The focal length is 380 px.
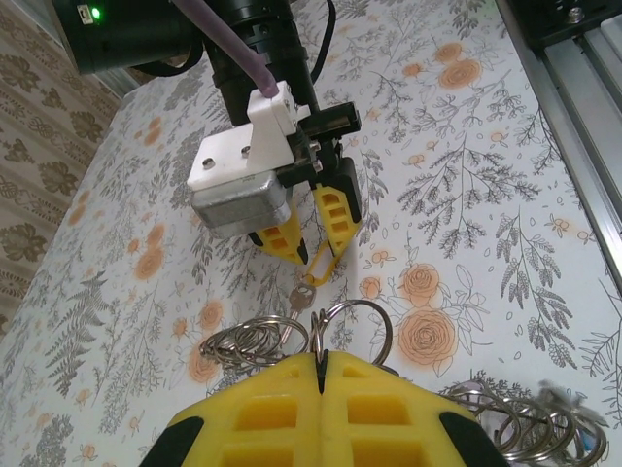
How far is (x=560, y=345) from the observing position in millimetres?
217

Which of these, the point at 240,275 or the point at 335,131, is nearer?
the point at 335,131

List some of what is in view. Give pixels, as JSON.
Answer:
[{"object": "keyring", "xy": [362, 314]}]

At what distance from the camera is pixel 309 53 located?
1.748ft

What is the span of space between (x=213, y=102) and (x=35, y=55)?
40.6 cm

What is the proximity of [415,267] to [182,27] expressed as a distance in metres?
0.216

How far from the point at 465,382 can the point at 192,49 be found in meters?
0.252

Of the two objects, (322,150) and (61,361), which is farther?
(61,361)

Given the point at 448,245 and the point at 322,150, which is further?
the point at 448,245

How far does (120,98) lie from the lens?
2.802ft

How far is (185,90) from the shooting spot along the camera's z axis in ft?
2.212

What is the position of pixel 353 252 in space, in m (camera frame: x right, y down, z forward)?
(0.033, 0.015, 0.320)

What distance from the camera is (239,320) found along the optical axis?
13.44 inches

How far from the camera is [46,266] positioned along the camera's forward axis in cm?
58.5

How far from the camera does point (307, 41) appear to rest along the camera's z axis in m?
0.550

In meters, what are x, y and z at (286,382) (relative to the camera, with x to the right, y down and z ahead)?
(-0.006, 0.030, 0.076)

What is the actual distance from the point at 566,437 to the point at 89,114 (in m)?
0.916

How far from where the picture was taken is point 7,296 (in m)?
0.584
